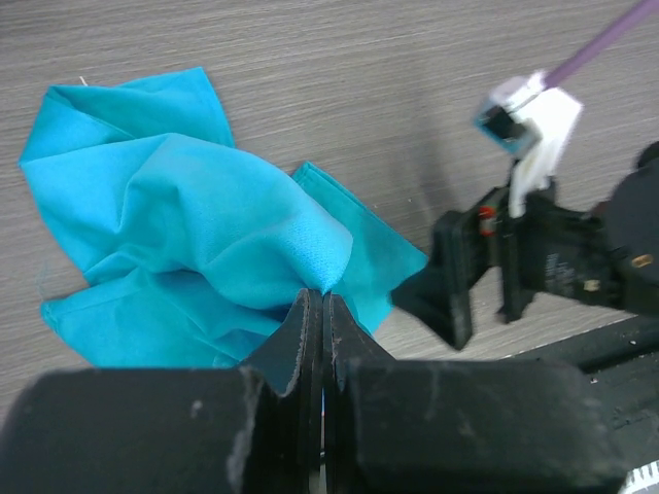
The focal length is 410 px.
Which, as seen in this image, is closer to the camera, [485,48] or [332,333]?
[332,333]

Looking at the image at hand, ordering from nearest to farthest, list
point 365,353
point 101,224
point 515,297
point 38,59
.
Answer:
point 365,353 < point 515,297 < point 101,224 < point 38,59

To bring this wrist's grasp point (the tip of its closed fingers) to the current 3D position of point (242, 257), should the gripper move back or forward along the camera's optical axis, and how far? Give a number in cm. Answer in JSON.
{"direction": "forward", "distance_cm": 4.3}

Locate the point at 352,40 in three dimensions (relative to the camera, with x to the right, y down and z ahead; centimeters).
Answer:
(2.1, -19.8, 38.2)

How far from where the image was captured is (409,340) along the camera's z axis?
1.241 feet

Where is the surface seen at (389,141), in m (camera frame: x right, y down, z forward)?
(0.056, -0.102, 0.384)

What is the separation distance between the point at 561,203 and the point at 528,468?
44.8 cm

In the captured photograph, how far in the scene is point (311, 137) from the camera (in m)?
0.371

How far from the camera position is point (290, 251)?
16.7 cm

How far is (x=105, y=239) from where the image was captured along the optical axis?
0.317m

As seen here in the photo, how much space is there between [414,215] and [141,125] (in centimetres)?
25.5

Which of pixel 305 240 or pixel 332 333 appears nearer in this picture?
pixel 332 333

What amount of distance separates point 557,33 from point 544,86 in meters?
0.265

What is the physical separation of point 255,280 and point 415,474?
0.171m

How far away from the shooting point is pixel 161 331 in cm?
32.7

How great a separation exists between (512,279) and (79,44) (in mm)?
391

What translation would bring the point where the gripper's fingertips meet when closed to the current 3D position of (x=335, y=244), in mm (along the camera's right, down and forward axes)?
(5, -20, 17)

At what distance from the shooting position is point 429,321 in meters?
0.301

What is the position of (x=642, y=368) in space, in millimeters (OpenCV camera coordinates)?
(327, 126, 420)

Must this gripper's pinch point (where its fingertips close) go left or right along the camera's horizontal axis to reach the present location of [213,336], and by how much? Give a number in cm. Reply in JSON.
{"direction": "left", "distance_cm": 8.8}

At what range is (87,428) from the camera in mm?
30

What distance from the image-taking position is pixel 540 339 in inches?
15.82

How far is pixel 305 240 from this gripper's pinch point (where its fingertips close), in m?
0.029

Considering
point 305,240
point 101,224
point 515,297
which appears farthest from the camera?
point 101,224

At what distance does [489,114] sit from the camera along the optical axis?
22.8 centimetres

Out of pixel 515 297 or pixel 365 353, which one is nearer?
pixel 365 353

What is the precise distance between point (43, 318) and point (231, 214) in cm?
22.6
